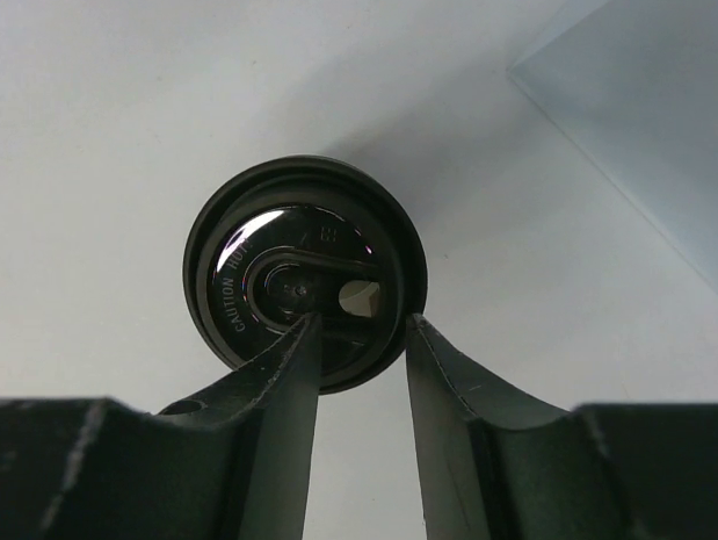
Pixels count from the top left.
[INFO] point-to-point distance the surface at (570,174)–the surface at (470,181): 5.5 centimetres
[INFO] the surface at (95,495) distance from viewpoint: 3.2 centimetres
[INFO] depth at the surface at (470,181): 24.8 centimetres
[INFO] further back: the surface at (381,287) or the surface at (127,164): the surface at (127,164)
